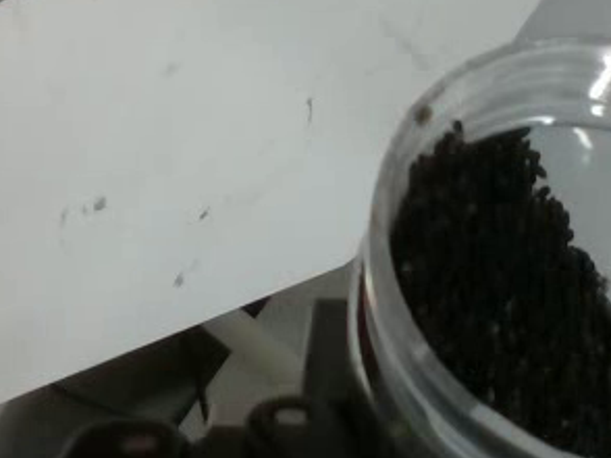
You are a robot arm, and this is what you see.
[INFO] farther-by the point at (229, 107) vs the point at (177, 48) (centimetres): 7.0
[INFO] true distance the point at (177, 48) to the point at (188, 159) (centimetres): 7.9
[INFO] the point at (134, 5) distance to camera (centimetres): 38.8
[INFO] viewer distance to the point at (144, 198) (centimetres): 49.4
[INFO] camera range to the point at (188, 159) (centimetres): 50.3
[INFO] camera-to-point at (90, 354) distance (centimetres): 56.5
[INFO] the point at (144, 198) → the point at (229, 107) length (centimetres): 5.0
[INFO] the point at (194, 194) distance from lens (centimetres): 53.4
